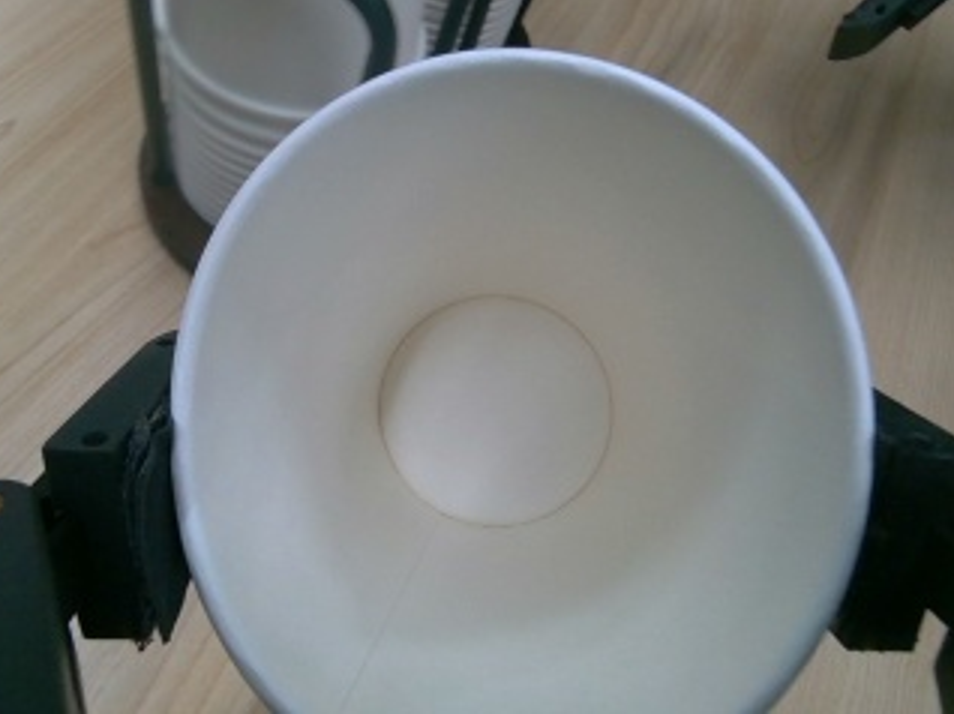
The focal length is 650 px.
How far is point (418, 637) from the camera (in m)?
0.085
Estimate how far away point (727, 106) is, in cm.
33.3
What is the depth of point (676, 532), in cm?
8.8
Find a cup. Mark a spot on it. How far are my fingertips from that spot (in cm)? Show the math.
Where the fingertips would meet: at (457, 365), depth ≈ 11.2 cm
Cup: at (514, 400), depth ≈ 12.3 cm
Forward = object depth - fingertip depth = 12.3 - 11.2 = 1.1 cm
Right of the fingertips ≈ 1.2 cm
Down from the fingertips ≈ 0.7 cm
Distance = sqrt(forward^2 + right^2 + down^2) = sqrt(1.1^2 + 1.2^2 + 0.7^2) = 1.8 cm
